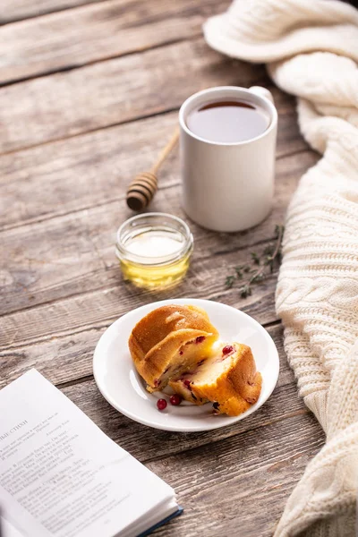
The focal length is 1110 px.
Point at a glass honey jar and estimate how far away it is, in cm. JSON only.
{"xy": [154, 250], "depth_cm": 97.4}
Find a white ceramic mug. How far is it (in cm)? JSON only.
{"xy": [227, 166], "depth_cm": 96.9}
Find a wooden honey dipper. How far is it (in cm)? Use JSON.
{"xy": [149, 179], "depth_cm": 103.8}
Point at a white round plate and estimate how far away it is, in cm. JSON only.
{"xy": [183, 414], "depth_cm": 84.1}
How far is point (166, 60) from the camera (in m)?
1.23
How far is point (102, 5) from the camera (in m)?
1.31
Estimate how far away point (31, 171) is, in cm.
109.4
